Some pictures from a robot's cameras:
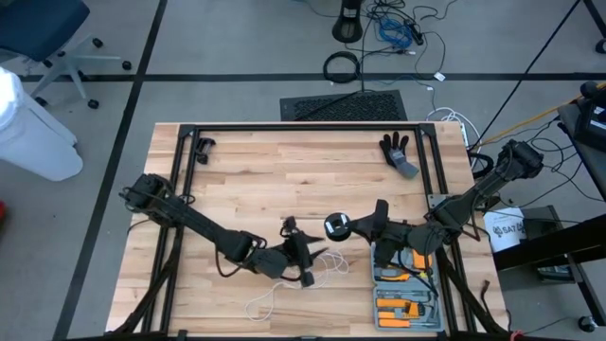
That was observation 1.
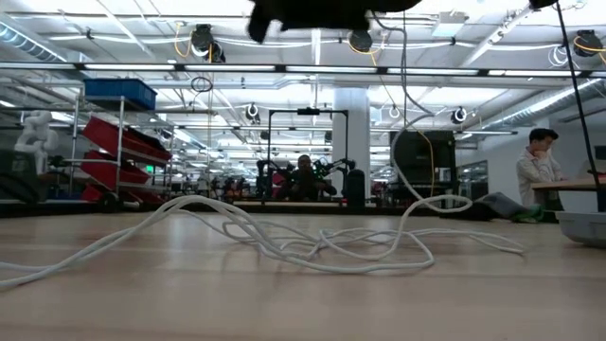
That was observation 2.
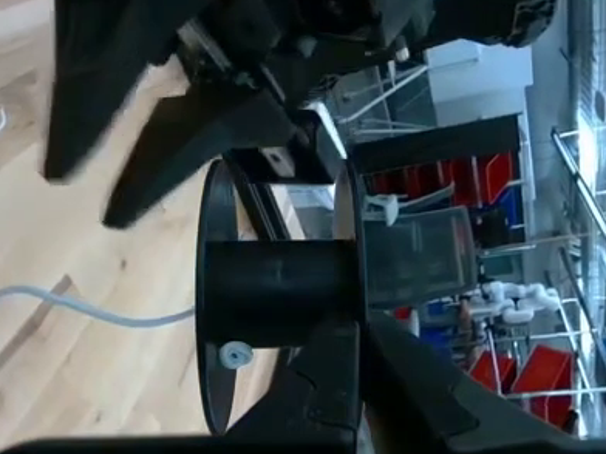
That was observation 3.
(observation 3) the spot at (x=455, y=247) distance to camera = 250cm
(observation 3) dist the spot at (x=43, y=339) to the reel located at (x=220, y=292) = 30cm
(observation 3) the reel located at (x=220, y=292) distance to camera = 12cm
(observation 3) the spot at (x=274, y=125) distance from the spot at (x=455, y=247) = 243cm
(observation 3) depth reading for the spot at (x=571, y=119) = 489cm
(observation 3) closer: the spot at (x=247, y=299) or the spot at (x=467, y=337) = the spot at (x=247, y=299)
